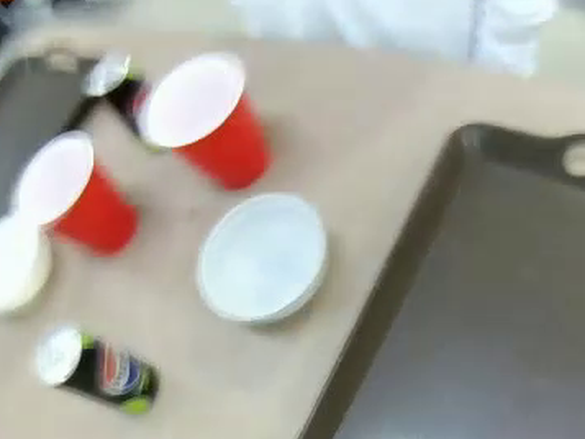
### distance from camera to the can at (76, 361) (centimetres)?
43.0 cm

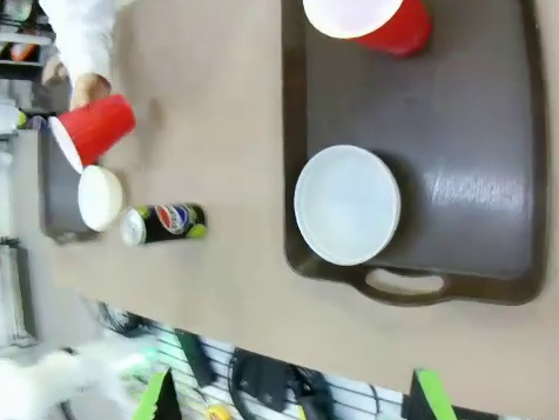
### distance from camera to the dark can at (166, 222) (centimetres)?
54.6 cm

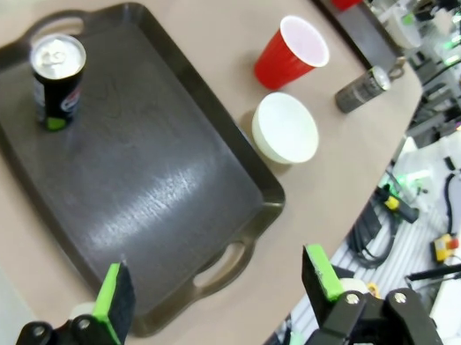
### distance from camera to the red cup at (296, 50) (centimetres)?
48.3 cm

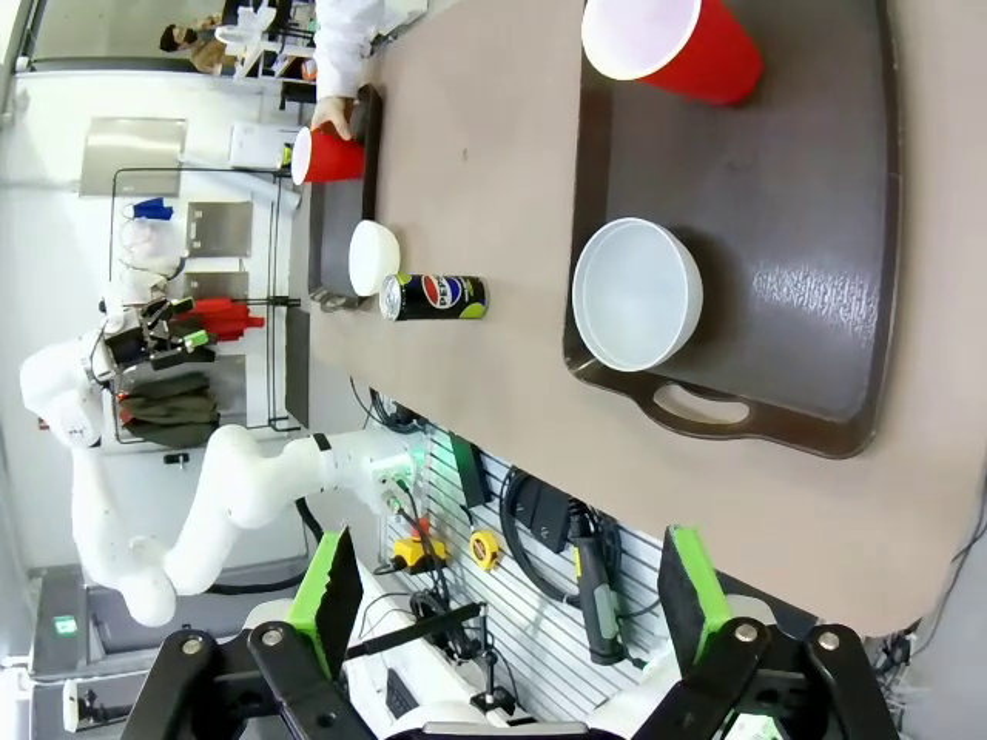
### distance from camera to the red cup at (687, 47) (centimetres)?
27.3 cm

